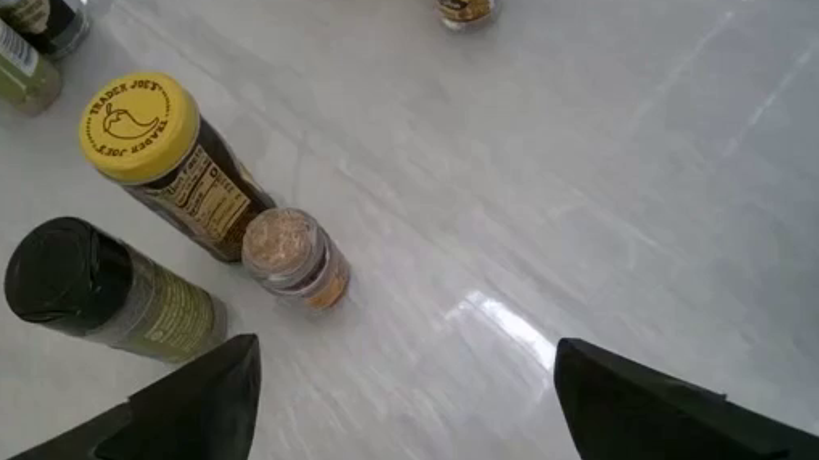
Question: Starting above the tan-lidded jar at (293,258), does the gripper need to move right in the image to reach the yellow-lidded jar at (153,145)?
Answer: no

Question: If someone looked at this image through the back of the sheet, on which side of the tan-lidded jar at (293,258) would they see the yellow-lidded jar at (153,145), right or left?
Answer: right

